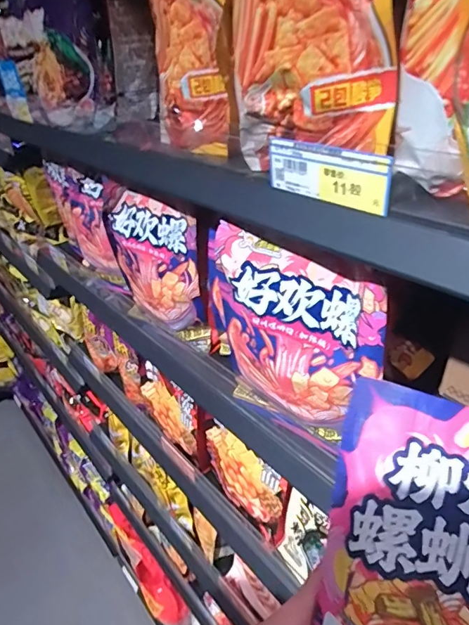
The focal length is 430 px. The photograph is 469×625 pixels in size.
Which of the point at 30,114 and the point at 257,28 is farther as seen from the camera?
the point at 30,114

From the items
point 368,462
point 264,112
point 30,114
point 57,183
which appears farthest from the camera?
point 57,183

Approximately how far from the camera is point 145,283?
0.593 meters

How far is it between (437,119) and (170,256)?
1.171ft

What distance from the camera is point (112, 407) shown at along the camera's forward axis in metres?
1.013

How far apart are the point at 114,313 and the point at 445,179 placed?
646mm

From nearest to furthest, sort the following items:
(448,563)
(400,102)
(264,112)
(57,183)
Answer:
(448,563), (400,102), (264,112), (57,183)

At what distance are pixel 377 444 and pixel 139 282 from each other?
445mm

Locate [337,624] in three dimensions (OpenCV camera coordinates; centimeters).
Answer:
(5.3, 15.9, 22.1)

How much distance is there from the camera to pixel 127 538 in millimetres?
1316

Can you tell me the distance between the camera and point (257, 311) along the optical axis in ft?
1.311

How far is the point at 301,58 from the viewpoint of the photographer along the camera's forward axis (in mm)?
270

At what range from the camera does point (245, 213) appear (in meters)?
0.379

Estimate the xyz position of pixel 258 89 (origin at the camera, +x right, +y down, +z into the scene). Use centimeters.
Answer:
(1.7, -15.6, 30.3)

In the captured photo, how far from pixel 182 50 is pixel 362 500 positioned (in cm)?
37.9

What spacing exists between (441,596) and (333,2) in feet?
1.047

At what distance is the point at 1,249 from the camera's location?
4.228ft

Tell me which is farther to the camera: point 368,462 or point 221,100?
point 221,100

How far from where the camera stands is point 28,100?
0.669 meters

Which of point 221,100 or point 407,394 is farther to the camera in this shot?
point 221,100

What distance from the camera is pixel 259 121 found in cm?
32.6

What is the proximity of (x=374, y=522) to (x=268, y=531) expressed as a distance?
0.465 meters

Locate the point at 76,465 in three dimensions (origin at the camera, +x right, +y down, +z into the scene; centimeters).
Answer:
(-60.0, 58.1, 164.7)
